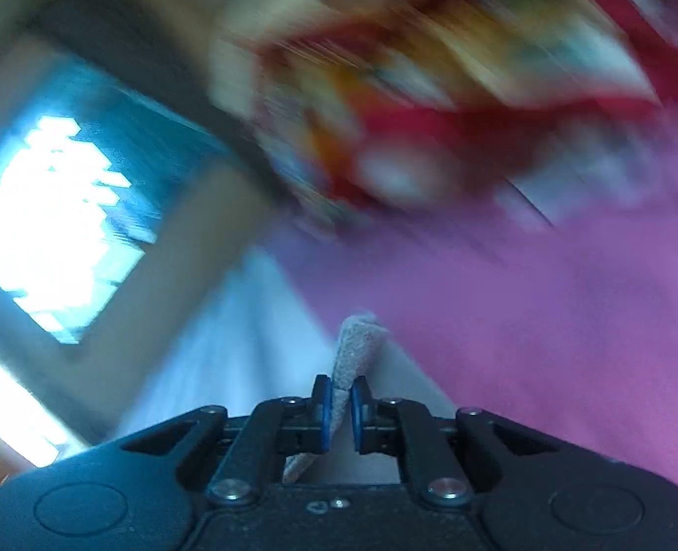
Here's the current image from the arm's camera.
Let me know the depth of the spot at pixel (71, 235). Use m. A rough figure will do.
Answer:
1.81m
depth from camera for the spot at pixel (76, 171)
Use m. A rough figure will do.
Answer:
1.79m
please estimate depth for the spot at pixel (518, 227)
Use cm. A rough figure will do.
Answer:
24cm
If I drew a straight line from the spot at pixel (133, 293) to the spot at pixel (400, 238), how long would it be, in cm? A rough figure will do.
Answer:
185cm
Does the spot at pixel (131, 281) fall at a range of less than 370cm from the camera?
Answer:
yes
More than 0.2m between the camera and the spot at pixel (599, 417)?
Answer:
no
